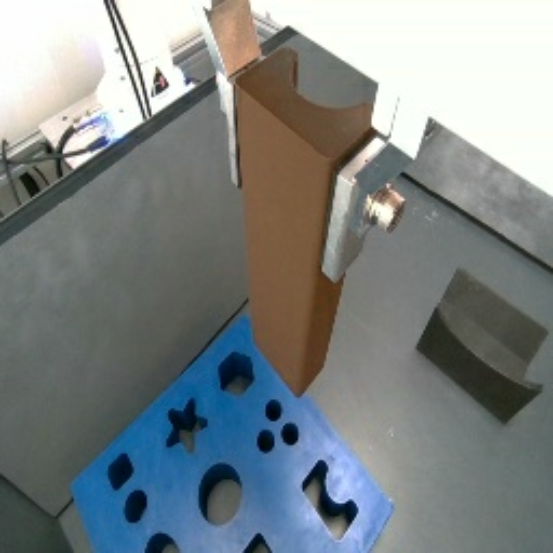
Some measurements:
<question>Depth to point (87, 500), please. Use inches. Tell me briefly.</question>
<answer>Point (87, 500) is at a depth of 13.1 in.</answer>
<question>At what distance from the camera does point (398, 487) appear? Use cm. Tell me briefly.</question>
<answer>The estimated depth of point (398, 487) from the camera is 37.8 cm.</answer>
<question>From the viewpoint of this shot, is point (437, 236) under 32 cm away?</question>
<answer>no</answer>
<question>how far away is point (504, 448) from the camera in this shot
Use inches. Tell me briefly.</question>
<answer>Point (504, 448) is at a depth of 15.6 in.</answer>
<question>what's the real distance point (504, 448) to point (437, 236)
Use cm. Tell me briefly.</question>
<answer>Measured point to point, point (504, 448) and point (437, 236) are 25.6 cm apart.</answer>
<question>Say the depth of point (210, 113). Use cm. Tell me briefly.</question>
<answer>The z-distance from the camera to point (210, 113) is 46.1 cm.</answer>
